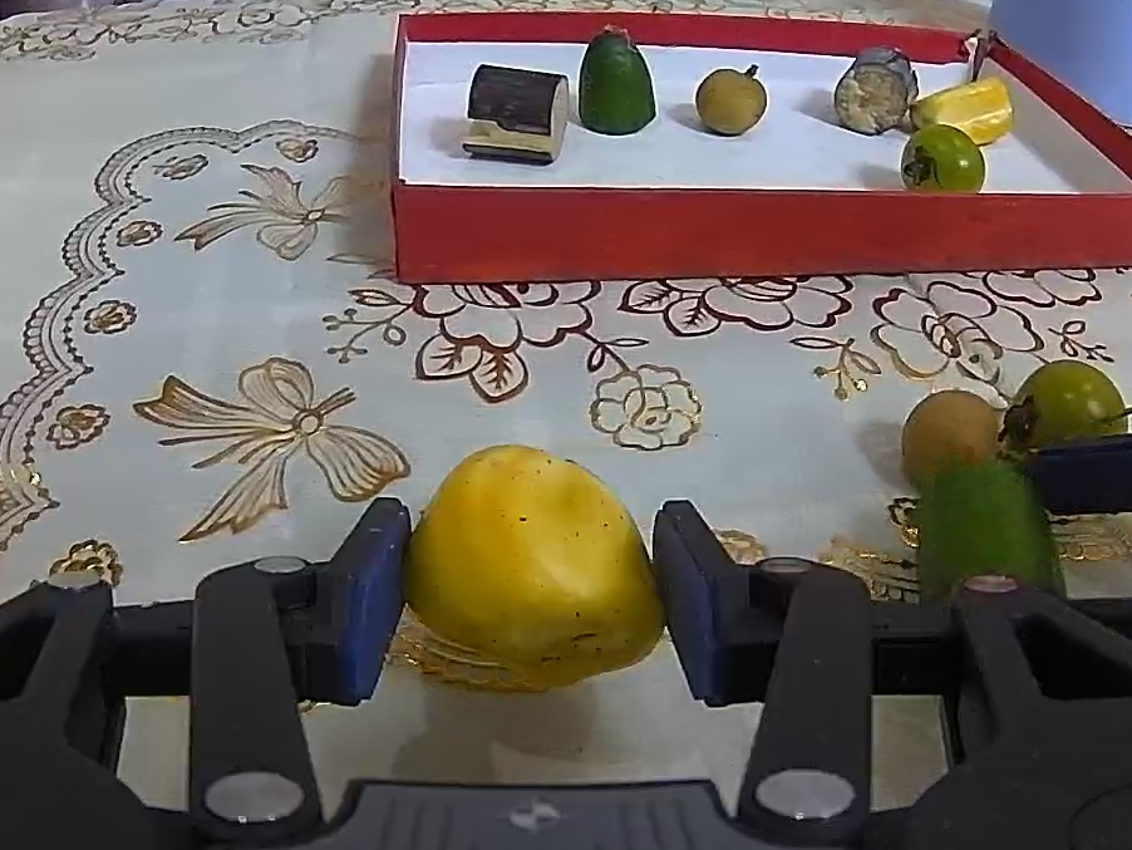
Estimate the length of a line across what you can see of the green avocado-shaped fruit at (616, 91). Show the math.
Actual span ≈ 4.5 cm
Opposite edges: (616, 28), (616, 133)
Span in pixels = 133 - 28 = 105 px
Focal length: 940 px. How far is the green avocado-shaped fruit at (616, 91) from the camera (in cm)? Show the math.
Depth = focal length × actual span / span in pixels = 940 × 4.5 / 105 = 40.3 cm
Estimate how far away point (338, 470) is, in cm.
22.3
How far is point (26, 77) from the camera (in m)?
0.437
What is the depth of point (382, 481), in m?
0.221
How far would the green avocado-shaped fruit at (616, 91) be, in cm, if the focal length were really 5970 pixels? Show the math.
Depth = focal length × actual span / span in pixels = 5970 × 4.5 / 105 = 255.9 cm
